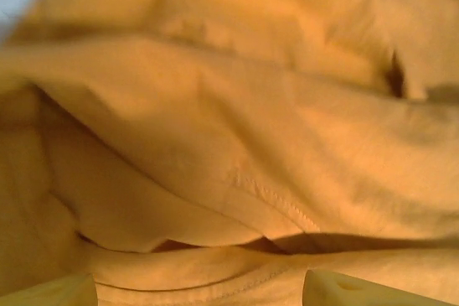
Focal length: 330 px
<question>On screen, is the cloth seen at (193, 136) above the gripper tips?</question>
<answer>yes</answer>
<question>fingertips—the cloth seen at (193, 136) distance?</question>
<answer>2.9 in</answer>
